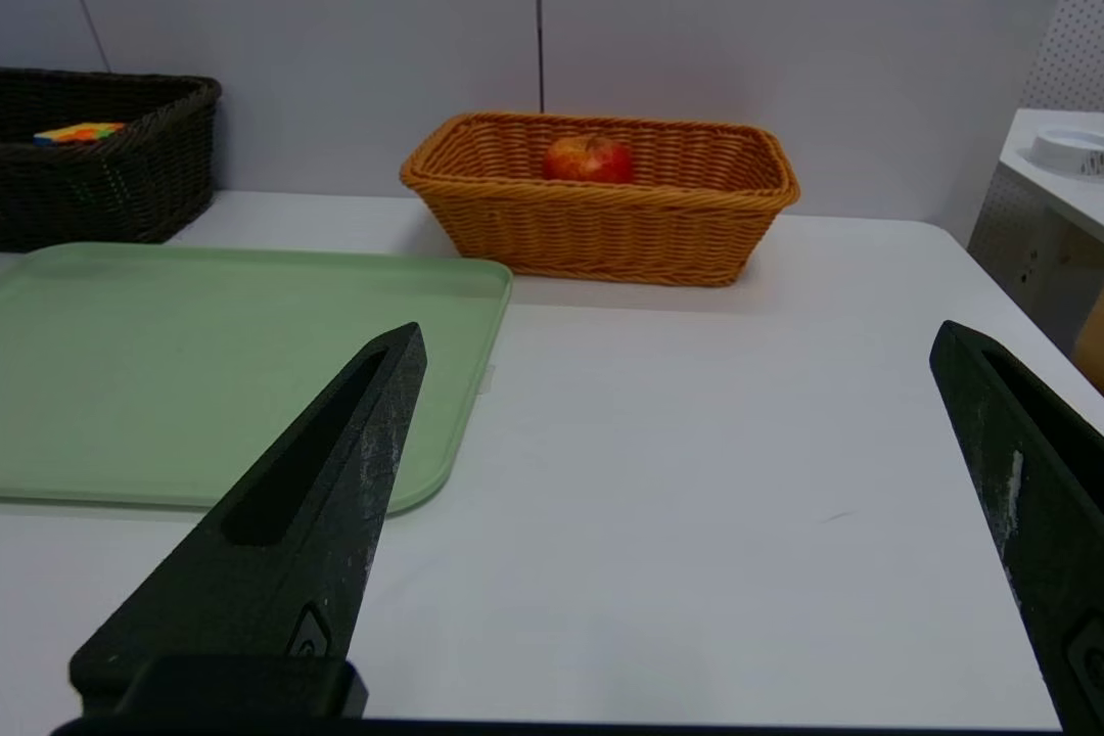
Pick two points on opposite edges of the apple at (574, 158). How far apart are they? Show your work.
Actual size ≈ 7.2 cm
Edges: (544, 158), (631, 158)
Size in pixels = 631 − 544 = 87 px
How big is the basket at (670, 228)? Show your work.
Actual size ≈ 25.5 cm
Edges: (412, 189), (781, 208)
Size in pixels = √((781 − 412)² + (208 − 189)²) = 369 px
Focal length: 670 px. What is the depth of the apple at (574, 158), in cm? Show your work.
Distance from the camera = focal length × actual size / size in pixels = 670 × 7.2 / 87 = 55.4 cm
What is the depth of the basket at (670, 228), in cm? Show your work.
Distance from the camera = focal length × actual size / size in pixels = 670 × 25.5 / 369 = 46.3 cm
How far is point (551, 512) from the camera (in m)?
0.326
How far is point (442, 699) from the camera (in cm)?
25.0
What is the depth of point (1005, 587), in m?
0.300
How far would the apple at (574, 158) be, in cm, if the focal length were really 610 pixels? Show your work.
Distance from the camera = focal length × actual size / size in pixels = 610 × 7.2 / 87 = 50.5 cm
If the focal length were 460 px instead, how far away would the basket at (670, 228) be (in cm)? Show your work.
Distance from the camera = focal length × actual size / size in pixels = 460 × 25.5 / 369 = 31.8 cm
